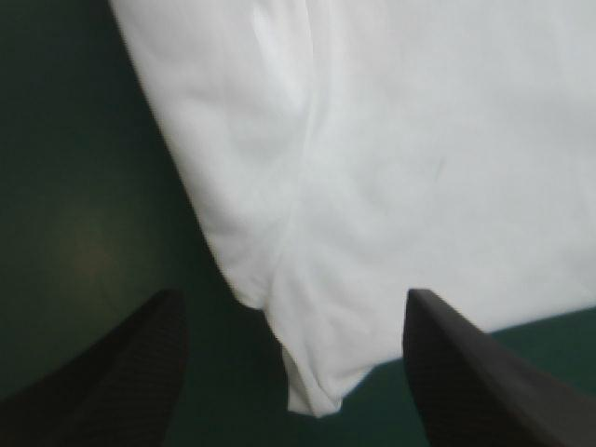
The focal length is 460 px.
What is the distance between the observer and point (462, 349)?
0.086 meters

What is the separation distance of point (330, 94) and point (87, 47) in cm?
10.0

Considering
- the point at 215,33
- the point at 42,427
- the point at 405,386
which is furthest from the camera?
the point at 405,386

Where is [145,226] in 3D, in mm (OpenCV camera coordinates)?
(-66, 12, 204)

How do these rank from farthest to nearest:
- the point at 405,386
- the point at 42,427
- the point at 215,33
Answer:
the point at 405,386
the point at 215,33
the point at 42,427

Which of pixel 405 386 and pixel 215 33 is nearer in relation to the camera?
pixel 215 33

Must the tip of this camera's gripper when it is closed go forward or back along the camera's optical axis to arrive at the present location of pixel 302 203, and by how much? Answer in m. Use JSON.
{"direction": "forward", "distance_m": 0.081}

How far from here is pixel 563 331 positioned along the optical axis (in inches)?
8.72

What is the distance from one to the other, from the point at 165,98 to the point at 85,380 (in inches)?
4.47

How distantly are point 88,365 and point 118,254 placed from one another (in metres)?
0.131

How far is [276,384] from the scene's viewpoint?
220 mm

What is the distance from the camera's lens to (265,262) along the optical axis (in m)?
0.193

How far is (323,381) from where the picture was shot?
0.204 m

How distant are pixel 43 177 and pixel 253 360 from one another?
0.124 m

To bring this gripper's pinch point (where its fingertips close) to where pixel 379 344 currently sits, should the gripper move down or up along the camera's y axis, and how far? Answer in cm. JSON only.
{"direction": "down", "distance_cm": 3.4}

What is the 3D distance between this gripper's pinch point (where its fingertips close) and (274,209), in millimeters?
77

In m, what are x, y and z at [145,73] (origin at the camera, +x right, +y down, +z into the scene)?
(-0.053, -0.045, 0.165)

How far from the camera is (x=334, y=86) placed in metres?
0.194

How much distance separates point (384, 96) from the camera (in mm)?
197

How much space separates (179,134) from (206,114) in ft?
0.042

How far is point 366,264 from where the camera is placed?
20.9 centimetres

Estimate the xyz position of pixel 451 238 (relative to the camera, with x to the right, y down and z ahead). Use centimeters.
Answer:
(7.1, 1.7, 21.0)

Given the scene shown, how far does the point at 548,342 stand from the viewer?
8.74 inches

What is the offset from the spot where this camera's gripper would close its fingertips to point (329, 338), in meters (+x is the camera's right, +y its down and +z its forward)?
(0.014, 0.030, 0.086)

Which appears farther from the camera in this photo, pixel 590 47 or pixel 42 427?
pixel 590 47

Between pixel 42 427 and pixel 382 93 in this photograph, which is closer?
pixel 42 427

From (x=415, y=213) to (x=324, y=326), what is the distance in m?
0.065
